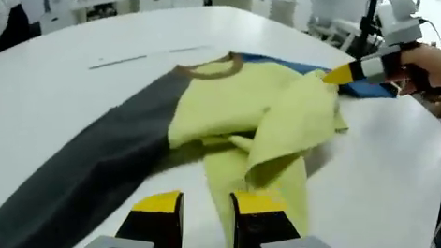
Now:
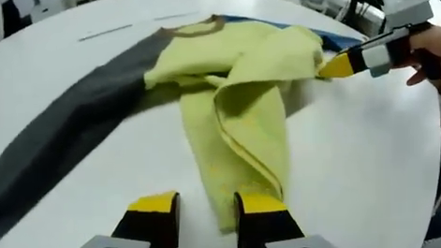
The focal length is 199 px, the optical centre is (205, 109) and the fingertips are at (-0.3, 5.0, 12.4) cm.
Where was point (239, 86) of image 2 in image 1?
[267, 162]
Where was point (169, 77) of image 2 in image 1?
[194, 137]
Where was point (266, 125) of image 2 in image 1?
[290, 196]
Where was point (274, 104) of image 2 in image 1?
[299, 174]
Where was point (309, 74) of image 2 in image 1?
[330, 133]
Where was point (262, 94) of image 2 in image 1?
[288, 165]
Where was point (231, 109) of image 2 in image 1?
[258, 180]
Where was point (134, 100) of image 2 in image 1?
[156, 158]
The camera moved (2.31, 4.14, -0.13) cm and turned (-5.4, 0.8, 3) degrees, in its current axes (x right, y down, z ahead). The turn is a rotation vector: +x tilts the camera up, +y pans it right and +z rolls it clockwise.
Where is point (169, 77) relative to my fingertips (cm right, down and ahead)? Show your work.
Match in image 1: (194, 137)
Lens distortion: small
Corrected for the turn = (194, 137) rotated by (5.4, -0.8, -3) degrees = (192, 119)
Disparity in y = 119 - 77 = 42 px
Pixels from centre = 119 - 109 = 10 px
Depth = (focal length × move down - pixels from centre × move ahead) / disparity = (199 × 4.14 - 10 × (-0.13)) / 42 = (823.86 - (-1.3)) / 42 = 825.16 / 42 = 19.6 cm
Right of the camera = (x - centre x) × depth / focal length = (169 - 205) × 19.6 / 199 = -3.5 cm
Down from the camera = (y - centre y) × depth / focal length = (77 - 109) × 19.6 / 199 = -3.2 cm
Offset = (right, down, depth) - fingertips = (-3.5, -3.2, 19.6) - (-0.3, 5.0, 12.4) = (-3.2, -8.2, 7.2) cm
Between the fingers? no
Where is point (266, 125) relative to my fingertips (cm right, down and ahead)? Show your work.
Match in image 1: (290, 196)
Lens distortion: too large to triangulate
Depth ≈ 14.8 cm
Right of the camera ≈ 4.7 cm
Down from the camera ≈ 1.3 cm
Offset = (right, down, depth) - fingertips = (4.7, 1.3, 14.8) - (-0.3, 5.0, 12.4) = (5.0, -3.7, 2.4) cm
Between the fingers? no
